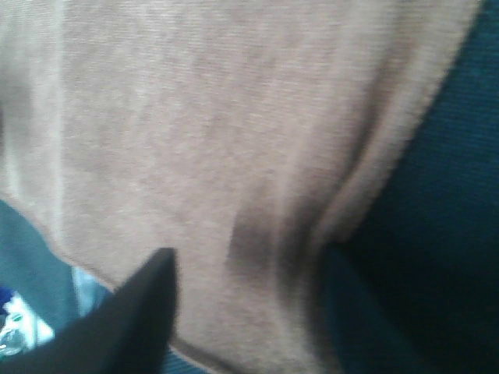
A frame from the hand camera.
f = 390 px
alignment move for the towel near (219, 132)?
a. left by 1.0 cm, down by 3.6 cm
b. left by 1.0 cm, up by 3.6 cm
b.
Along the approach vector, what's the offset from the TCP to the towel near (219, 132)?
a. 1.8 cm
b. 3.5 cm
b.
